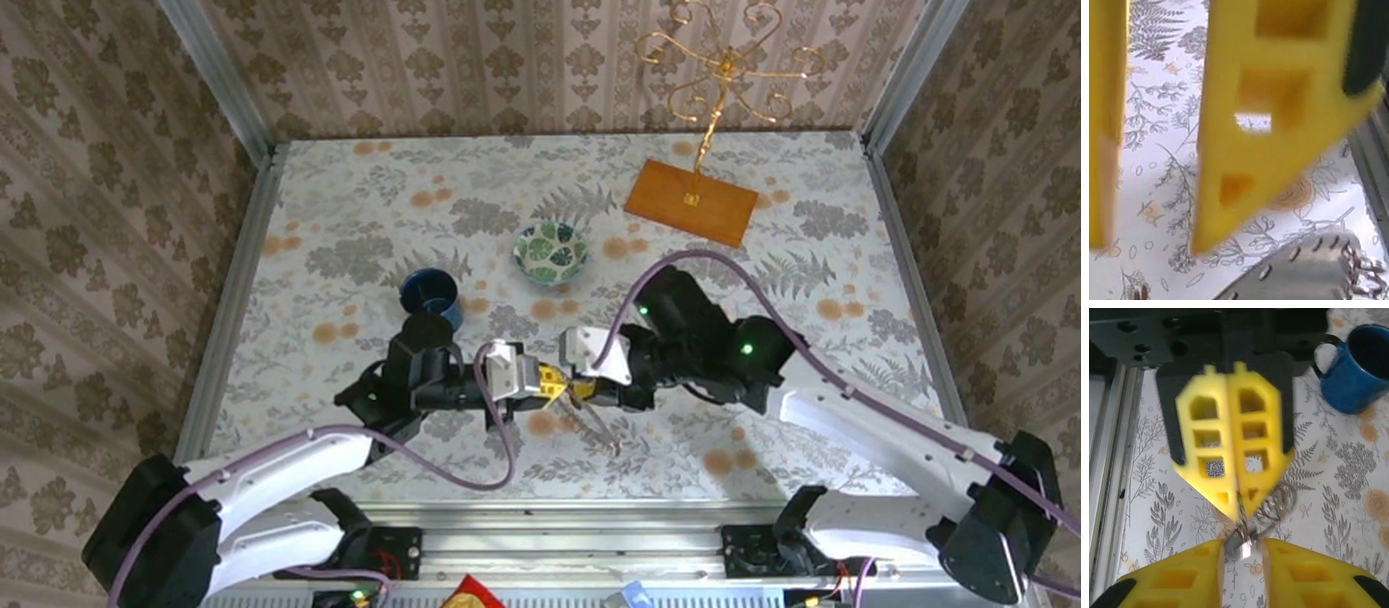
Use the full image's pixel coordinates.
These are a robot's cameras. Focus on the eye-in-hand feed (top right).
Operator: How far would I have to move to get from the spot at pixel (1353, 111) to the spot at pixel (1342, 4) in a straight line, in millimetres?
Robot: roughly 15 mm
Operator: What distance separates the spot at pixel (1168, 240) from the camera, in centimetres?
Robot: 33.4 cm.
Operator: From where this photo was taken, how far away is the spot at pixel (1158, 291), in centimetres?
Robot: That's 30.3 cm.
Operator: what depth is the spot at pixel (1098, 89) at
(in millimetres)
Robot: Roughly 76 mm from the viewpoint.
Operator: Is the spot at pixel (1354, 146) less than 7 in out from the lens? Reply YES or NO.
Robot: NO
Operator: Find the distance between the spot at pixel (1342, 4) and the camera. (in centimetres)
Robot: About 7.6 cm.
